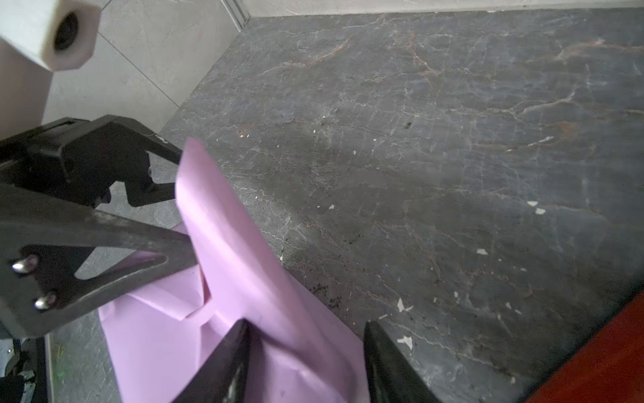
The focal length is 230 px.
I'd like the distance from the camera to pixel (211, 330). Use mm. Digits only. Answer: 103
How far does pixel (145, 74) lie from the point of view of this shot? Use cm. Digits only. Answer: 53.0
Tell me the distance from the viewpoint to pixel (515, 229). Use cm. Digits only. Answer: 17.7
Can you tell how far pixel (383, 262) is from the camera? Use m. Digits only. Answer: 0.208
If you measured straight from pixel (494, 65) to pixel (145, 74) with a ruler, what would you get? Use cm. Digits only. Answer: 66.6
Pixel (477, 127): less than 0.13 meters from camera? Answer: no
